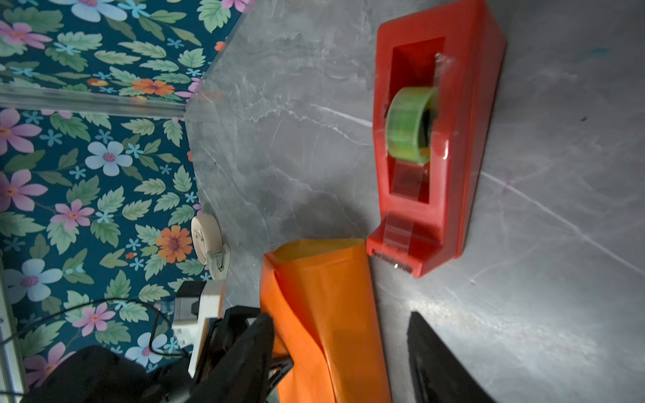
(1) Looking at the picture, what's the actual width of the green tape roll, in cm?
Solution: 2.5 cm
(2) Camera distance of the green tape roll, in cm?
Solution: 12.4 cm
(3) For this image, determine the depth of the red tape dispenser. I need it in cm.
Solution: 12.4 cm
